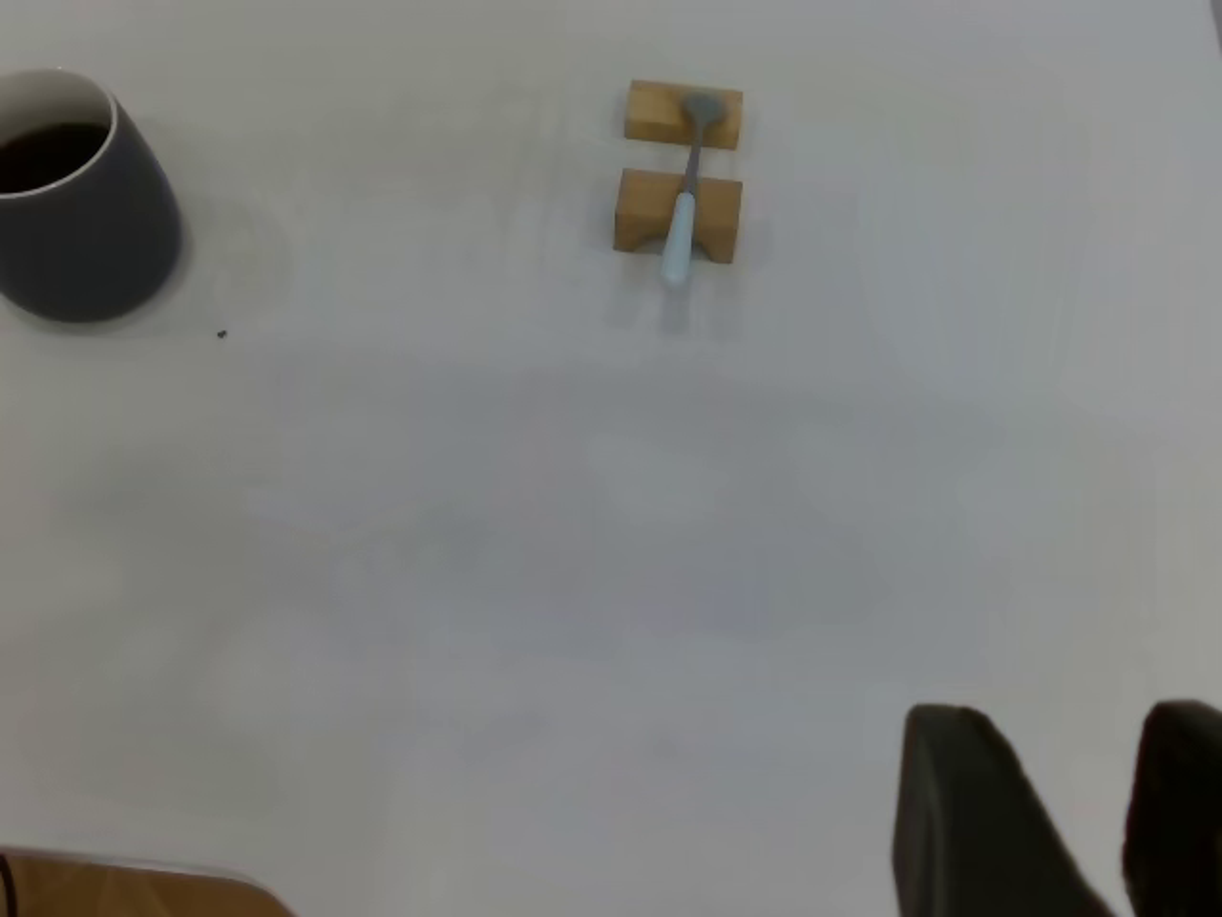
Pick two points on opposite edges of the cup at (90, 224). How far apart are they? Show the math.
Physical size ~ 10.7 cm
Edges: (90, 81), (90, 321)
Apparent size = 321 - 81 = 240 px
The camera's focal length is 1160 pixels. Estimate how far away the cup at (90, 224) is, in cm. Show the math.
Depth = focal length * physical size / apparent size = 1160 * 10.7 / 240 = 51.7 cm
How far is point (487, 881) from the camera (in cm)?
44.1
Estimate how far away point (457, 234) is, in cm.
58.7
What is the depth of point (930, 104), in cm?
64.1
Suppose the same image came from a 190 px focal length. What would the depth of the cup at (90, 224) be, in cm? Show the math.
Depth = focal length * physical size / apparent size = 190 * 10.7 / 240 = 8.5 cm
